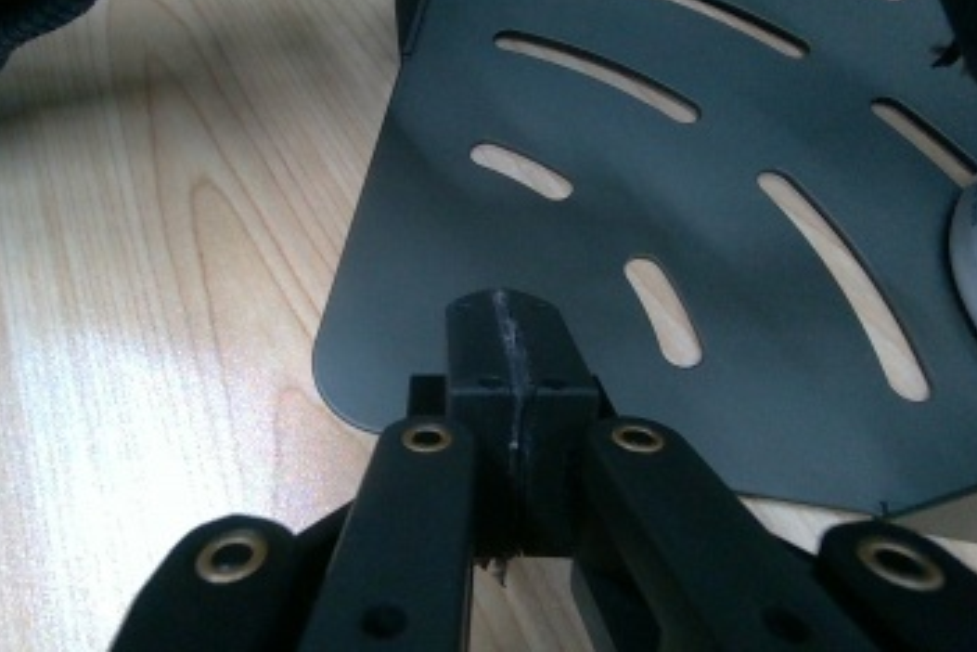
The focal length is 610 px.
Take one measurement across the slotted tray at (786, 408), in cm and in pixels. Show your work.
True size ≈ 12.6 cm
Opposite edges: (346, 247), (944, 247)
Apparent size = 944 − 346 = 598 px
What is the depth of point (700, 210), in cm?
13.3
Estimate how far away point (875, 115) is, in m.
0.145
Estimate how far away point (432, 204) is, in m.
0.135
